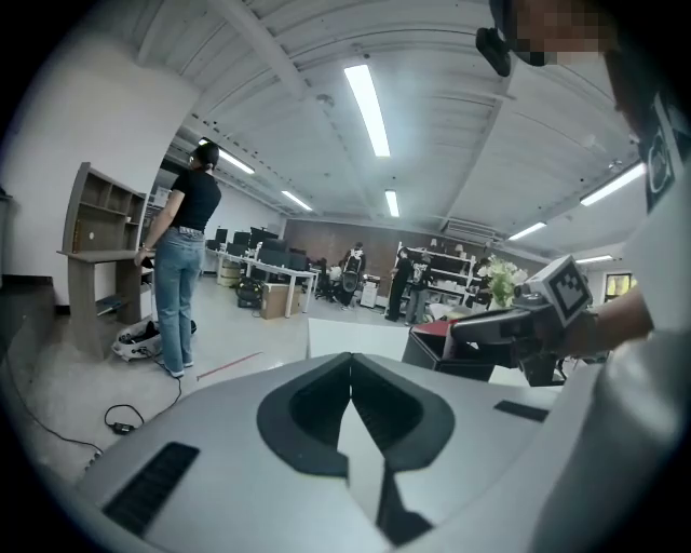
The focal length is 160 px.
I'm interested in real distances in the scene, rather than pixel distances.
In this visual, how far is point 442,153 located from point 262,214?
504.7cm

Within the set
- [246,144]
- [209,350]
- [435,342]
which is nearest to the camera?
[435,342]

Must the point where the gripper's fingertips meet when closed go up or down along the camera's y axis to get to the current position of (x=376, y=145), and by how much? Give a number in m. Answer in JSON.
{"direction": "up", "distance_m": 1.631}

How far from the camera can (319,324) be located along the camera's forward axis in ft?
1.631

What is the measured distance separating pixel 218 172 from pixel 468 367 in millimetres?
5214

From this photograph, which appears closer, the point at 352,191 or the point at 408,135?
the point at 408,135

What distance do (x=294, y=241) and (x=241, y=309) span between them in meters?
3.654

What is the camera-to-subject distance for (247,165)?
2.357 metres

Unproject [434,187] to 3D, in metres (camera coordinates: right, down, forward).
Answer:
(1.716, -1.771, 2.793)

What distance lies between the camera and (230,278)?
10.946 ft

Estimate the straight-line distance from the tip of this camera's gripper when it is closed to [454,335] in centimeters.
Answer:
15.5

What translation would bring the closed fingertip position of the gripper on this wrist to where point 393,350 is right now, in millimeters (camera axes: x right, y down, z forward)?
(116, 151, 307)

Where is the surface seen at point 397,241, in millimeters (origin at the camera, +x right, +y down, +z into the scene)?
(1420, -999, 4506)

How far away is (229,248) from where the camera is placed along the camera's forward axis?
3044mm

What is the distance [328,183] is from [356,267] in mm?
2132

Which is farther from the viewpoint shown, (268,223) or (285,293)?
(268,223)

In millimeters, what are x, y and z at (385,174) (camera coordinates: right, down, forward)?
(725, -1963, 2803)

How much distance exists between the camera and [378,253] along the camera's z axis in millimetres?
4640

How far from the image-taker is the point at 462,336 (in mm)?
178

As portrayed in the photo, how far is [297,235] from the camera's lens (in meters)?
5.435

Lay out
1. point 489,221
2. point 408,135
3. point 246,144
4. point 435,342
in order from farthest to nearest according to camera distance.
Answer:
point 489,221 → point 246,144 → point 408,135 → point 435,342

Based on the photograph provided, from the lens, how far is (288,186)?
3.842m

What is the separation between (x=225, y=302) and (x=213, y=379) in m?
1.803

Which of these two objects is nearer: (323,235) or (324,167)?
(324,167)

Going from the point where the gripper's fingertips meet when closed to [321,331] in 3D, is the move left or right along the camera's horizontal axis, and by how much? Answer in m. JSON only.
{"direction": "left", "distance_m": 0.085}

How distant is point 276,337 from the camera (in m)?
1.805

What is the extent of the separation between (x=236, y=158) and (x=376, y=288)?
4.322 m
